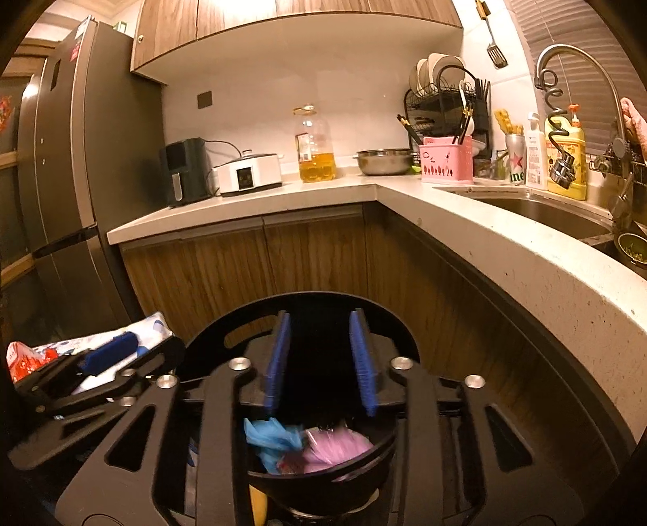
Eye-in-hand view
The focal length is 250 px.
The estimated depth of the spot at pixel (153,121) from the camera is 92.5 centimeters.
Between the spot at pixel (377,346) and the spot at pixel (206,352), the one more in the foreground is the spot at pixel (377,346).
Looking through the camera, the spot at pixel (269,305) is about 29.8 centimeters away.
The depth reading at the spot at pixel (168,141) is 107.1 centimeters.
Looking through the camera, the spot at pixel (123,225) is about 77.6 centimeters away.
